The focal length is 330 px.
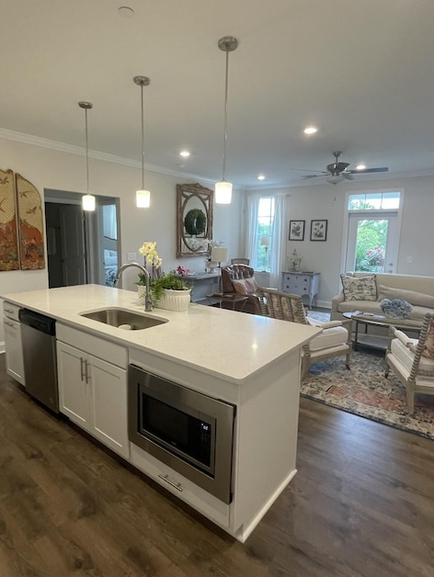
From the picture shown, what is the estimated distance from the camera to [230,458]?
5.18 feet

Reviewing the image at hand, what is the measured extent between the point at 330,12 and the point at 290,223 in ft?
19.1

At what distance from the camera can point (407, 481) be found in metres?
2.17

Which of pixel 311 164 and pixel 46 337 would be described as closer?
pixel 46 337

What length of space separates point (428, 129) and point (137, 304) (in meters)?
3.76

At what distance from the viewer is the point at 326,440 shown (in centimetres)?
259

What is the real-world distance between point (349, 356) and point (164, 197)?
4.12 meters

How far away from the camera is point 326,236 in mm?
7069

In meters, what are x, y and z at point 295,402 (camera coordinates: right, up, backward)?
(0.49, -0.72, -2.10)

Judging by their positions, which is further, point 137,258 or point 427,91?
point 137,258

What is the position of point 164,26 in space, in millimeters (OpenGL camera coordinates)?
(-322, 1576, -1916)

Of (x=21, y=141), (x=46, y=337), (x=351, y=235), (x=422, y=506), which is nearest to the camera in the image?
(x=422, y=506)

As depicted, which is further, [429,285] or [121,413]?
[429,285]

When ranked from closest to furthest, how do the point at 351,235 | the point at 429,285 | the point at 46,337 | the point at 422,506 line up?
the point at 422,506 → the point at 46,337 → the point at 429,285 → the point at 351,235

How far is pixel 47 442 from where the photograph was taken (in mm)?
2409

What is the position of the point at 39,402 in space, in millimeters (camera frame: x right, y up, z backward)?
(-1638, -1046, -2951)

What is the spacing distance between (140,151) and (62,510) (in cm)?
445

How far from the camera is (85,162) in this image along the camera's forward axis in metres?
4.64

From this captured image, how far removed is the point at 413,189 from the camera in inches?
241

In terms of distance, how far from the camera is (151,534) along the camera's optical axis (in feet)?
5.64

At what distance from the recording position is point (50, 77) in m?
2.51

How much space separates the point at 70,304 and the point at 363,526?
2.57m

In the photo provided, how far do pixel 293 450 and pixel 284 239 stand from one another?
5.98 m
